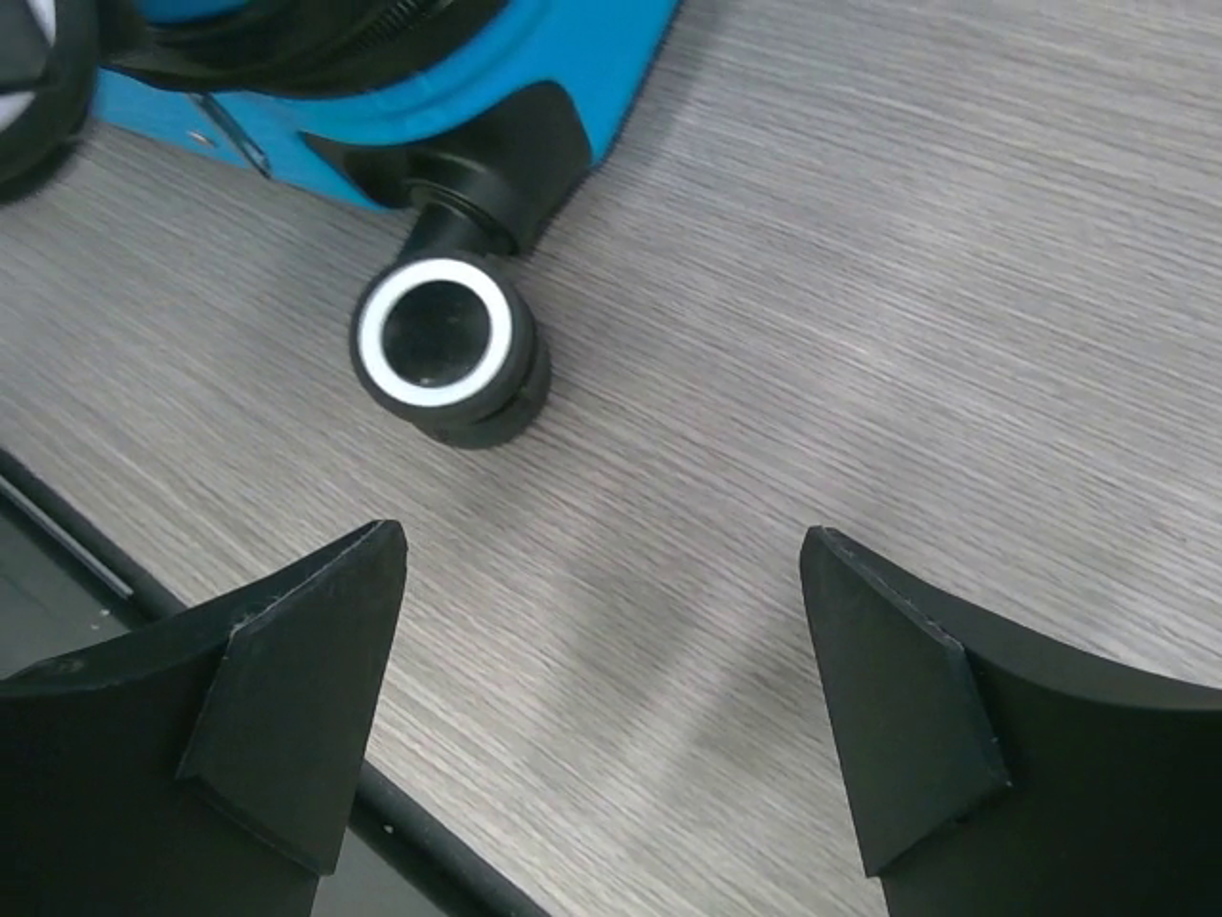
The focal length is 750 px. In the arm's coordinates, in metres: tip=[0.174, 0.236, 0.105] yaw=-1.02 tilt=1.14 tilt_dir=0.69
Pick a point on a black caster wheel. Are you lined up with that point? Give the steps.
Black caster wheel: pixel (48, 37)
Spot straight below the gripper: (688, 585)
Error right in the image ≈ -0.082 m
Error up in the image ≈ 0.084 m
Image right, in the arm's axes = (cos(yaw), sin(yaw)) = (cos(-1.02), sin(-1.02)) = (0.523, -0.852)
Image up, in the arm's axes = (-sin(yaw), cos(yaw)) = (0.852, 0.523)
Move = error right × image right + error up × image up = -0.082 × (0.523, -0.852) + 0.084 × (0.852, 0.523) = (0.029, 0.114) m
Target = tip + move = (0.174, 0.236) + (0.029, 0.114) = (0.203, 0.350) m
Distance to move = √(0.029² + 0.114²) = 0.118 m
Lined up (within 0.02 m)? 0.118 ≥ 0.02, so no
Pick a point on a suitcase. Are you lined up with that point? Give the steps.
Suitcase: pixel (464, 113)
Spot straight below the gripper: (688, 585)
Error right in the image ≈ -0.043 m
Error up in the image ≈ 0.119 m
Image right, in the arm's axes = (cos(yaw), sin(yaw)) = (cos(-1.02), sin(-1.02)) = (0.523, -0.852)
Image up, in the arm's axes = (-sin(yaw), cos(yaw)) = (0.852, 0.523)
Move = error right × image right + error up × image up = -0.043 × (0.523, -0.852) + 0.119 × (0.852, 0.523) = (0.079, 0.099) m
Target = tip + move = (0.174, 0.236) + (0.079, 0.099) = (0.253, 0.335) m
Distance to move = √(0.079² + 0.099²) = 0.127 m
Lined up (within 0.02 m)? 0.127 ≥ 0.02, so no
